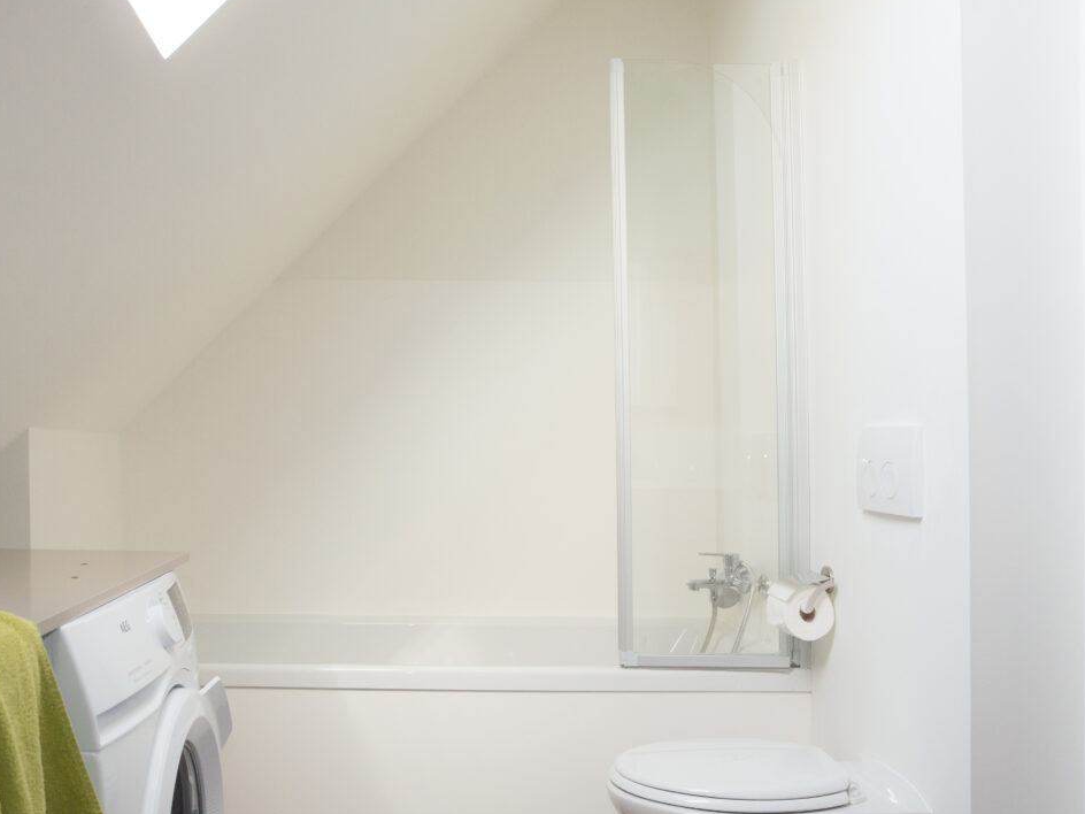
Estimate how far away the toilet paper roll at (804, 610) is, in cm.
234.2
